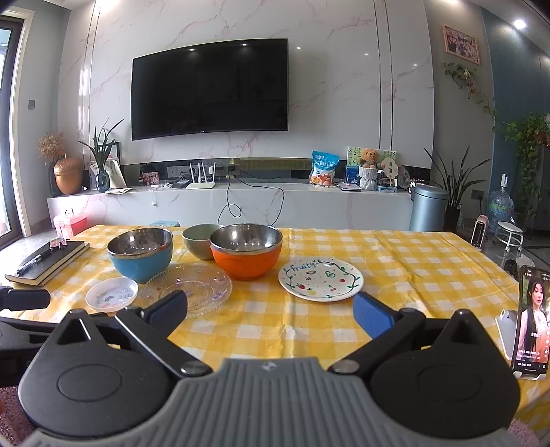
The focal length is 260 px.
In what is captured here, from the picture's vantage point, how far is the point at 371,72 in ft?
4.91

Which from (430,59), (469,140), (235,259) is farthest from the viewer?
(469,140)

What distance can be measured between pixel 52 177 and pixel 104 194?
0.72 meters

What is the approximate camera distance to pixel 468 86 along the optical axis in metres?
1.42

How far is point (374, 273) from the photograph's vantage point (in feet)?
1.45

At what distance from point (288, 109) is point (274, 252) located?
1.52 m

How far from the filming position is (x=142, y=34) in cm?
142.7

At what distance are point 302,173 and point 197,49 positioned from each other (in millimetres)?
1189

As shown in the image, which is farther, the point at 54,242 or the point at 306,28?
the point at 306,28

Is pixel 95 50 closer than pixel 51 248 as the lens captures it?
No

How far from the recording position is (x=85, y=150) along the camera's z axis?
177.6 centimetres

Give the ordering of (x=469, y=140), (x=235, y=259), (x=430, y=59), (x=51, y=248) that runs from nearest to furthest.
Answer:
(x=235, y=259)
(x=51, y=248)
(x=430, y=59)
(x=469, y=140)

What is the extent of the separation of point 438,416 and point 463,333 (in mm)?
51

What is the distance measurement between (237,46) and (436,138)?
1.62m

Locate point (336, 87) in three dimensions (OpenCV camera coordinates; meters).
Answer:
(0.454, -1.009, 1.561)

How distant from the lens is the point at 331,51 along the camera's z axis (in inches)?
57.71

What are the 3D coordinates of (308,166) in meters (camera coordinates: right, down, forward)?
(0.271, -0.465, 1.794)

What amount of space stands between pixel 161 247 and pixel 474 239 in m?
1.90

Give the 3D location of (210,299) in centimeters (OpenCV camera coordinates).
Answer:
(-9.0, 10.1, 36.8)

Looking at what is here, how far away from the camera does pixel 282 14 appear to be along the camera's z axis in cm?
137.7

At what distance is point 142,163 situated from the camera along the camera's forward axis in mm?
1838

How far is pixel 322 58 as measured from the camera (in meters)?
1.49
